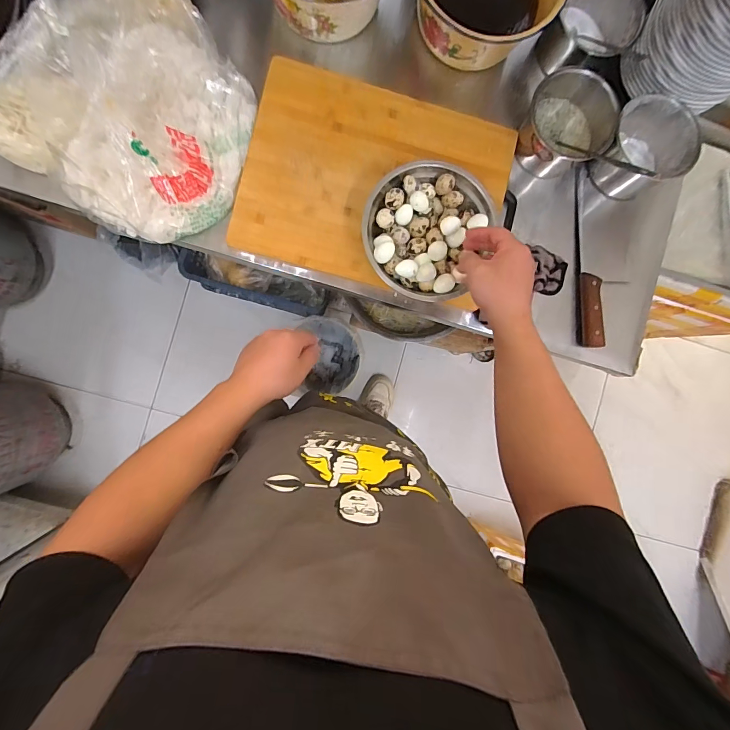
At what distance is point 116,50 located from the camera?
475 millimetres

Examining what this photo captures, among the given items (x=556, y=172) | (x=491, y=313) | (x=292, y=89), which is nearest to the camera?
(x=491, y=313)

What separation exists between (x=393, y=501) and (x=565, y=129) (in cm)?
62.7

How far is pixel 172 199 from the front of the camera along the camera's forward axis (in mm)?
522

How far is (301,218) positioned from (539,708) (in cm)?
56.7

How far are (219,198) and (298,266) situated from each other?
5.76 inches

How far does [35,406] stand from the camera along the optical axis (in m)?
1.090

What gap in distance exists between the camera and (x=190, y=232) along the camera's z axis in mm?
552

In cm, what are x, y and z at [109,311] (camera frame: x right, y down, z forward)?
(-84.9, -17.8, 126.3)

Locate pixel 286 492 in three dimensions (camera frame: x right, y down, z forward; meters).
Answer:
(-0.061, 0.099, 0.296)

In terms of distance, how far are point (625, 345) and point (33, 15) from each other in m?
0.903

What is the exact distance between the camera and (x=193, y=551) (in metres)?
0.242

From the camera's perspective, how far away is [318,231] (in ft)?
1.849

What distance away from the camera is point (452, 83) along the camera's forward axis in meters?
0.666

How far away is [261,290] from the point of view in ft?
3.462

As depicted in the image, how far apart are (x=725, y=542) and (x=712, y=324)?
1014mm

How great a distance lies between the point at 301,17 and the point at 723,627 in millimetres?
2173

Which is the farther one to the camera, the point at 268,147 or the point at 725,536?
the point at 725,536

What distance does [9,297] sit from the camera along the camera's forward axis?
1105 millimetres

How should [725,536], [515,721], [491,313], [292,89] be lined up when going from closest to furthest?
[515,721], [491,313], [292,89], [725,536]

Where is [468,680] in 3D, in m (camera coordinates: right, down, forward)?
(0.048, 0.147, 0.176)

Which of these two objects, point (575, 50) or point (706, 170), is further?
point (706, 170)
